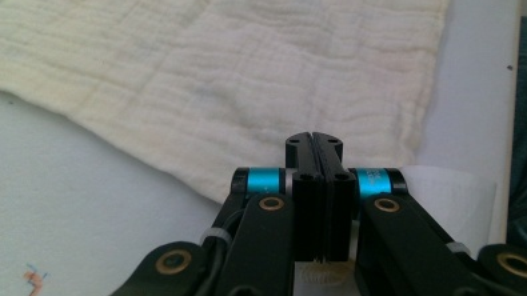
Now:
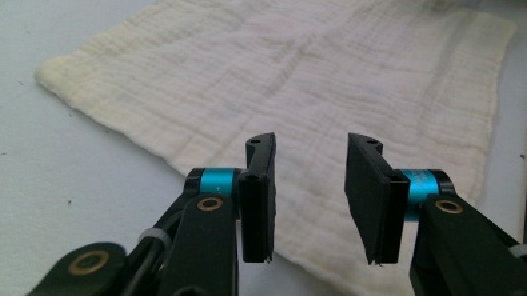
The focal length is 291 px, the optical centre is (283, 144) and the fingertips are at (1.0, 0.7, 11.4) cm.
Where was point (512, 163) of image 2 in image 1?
[496, 76]
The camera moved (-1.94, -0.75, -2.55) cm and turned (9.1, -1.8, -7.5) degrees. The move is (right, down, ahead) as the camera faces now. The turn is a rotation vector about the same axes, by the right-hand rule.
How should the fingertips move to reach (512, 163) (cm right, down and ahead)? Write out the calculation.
In image 1: (496, 76)
Lens distortion: small, but the point shifts too little to triangulate reliably
Estimated depth ≈ 17.1 cm
Right of the camera ≈ 13.7 cm
Down from the camera ≈ 1.1 cm
Offset = (right, down, depth) - fingertips = (13.7, 1.1, 17.1) - (1.0, 0.7, 11.4) = (12.7, 0.4, 5.7) cm
Between the fingers? no
